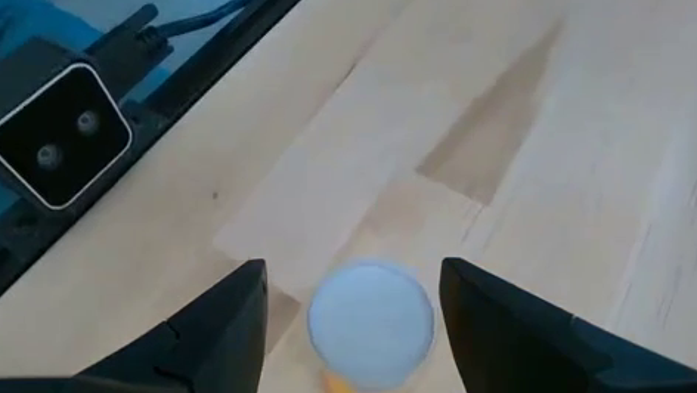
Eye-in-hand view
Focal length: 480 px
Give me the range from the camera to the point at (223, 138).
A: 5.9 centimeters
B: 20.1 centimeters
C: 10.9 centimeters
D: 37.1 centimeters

B

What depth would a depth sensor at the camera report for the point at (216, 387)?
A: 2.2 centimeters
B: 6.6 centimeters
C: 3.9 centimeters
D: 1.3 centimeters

B

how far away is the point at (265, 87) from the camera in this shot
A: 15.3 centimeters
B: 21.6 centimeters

B

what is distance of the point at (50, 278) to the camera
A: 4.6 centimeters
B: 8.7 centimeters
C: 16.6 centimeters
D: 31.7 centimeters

C

